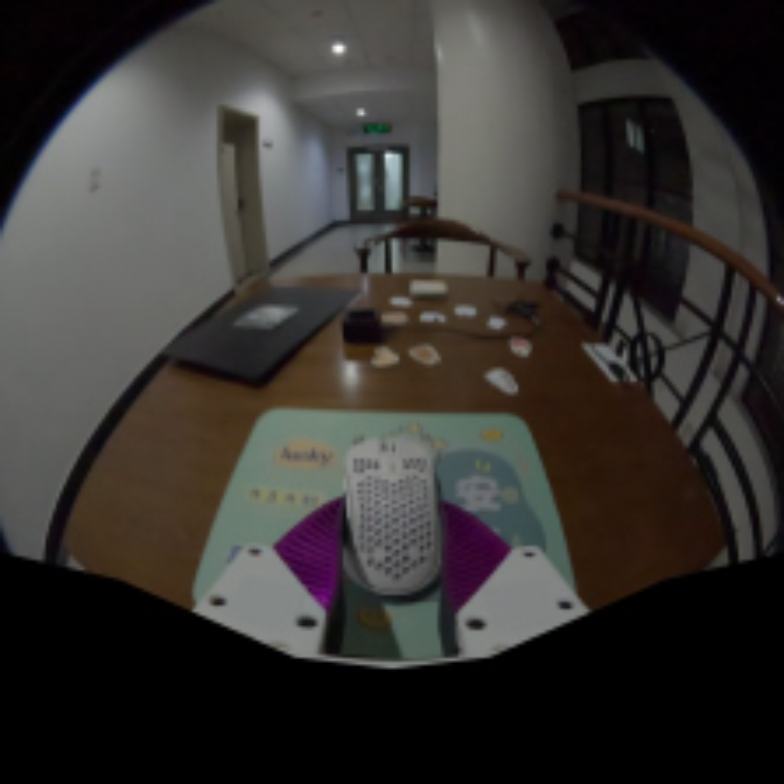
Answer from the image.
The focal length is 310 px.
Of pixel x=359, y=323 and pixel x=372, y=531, pixel x=359, y=323 is lower.
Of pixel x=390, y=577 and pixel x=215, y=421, pixel x=390, y=577 is higher.
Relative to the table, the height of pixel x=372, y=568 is 0.042 m.
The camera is 0.199 m above the table.
